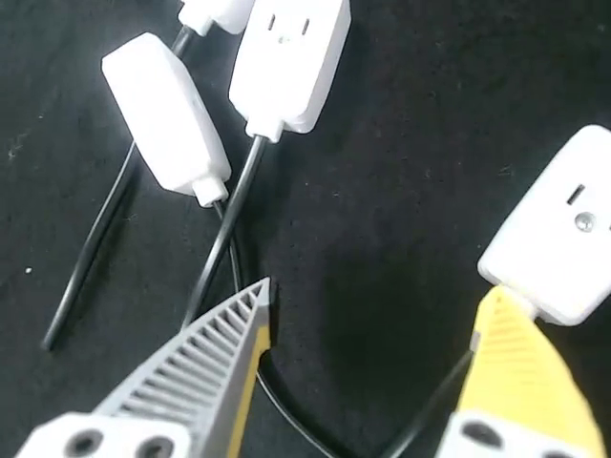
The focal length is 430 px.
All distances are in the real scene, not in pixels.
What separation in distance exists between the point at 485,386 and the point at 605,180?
0.071 m

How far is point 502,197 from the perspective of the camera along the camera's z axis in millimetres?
140

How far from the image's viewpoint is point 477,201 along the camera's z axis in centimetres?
14.1

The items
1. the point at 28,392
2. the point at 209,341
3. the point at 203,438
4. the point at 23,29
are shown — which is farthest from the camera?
the point at 23,29

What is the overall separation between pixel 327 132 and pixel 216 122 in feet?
0.143

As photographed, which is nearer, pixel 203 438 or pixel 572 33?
pixel 203 438

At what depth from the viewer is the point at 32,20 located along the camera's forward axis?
19.6 cm

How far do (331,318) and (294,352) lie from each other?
0.017m

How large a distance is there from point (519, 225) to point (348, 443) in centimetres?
8.5

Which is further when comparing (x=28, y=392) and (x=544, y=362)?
(x=28, y=392)

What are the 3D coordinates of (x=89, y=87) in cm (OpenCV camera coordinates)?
(-8.6, -5.7, 18.3)

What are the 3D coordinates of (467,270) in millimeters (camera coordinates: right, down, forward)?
(55, 15, 139)

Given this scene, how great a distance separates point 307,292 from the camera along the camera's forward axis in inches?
5.86

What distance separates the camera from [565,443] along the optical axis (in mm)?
70

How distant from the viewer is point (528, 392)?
0.084 meters

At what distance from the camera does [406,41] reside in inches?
6.10

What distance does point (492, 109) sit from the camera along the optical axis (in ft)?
0.475

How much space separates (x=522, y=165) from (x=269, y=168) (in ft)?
0.277

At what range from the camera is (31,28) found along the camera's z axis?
195 mm

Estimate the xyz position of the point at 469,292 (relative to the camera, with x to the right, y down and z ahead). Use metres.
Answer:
(0.055, 0.022, 0.138)

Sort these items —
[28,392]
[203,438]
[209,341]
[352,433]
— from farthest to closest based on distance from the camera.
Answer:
1. [28,392]
2. [352,433]
3. [209,341]
4. [203,438]

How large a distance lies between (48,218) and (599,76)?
0.206 meters
